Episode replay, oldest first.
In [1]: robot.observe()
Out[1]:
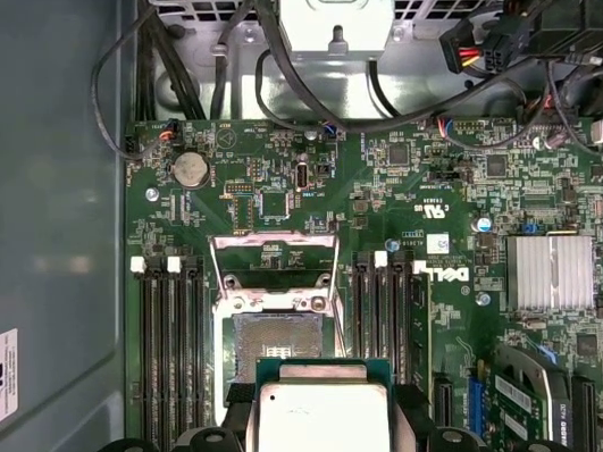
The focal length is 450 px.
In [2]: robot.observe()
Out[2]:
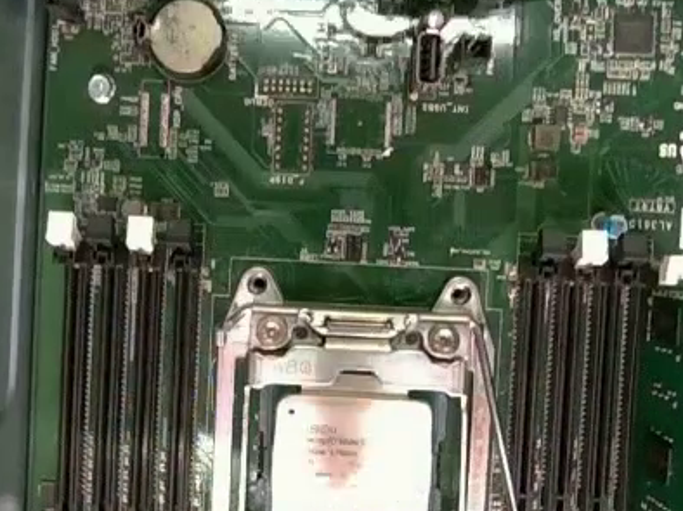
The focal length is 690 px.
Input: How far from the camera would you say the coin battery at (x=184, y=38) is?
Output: about 18.4 cm
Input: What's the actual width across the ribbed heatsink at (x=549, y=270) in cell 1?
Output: about 4.7 cm
